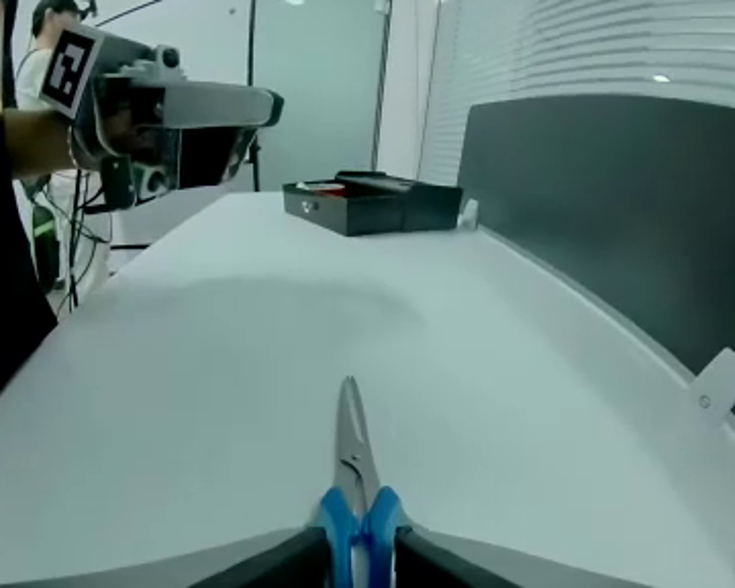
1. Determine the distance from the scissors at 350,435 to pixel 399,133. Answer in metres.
1.931 m
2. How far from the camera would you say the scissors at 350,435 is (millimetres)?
146 mm
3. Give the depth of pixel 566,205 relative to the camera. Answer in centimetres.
40.2 cm
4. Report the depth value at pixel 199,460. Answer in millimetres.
123 mm
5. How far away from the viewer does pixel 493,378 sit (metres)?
0.204 m
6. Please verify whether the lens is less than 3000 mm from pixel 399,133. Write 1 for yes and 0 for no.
1
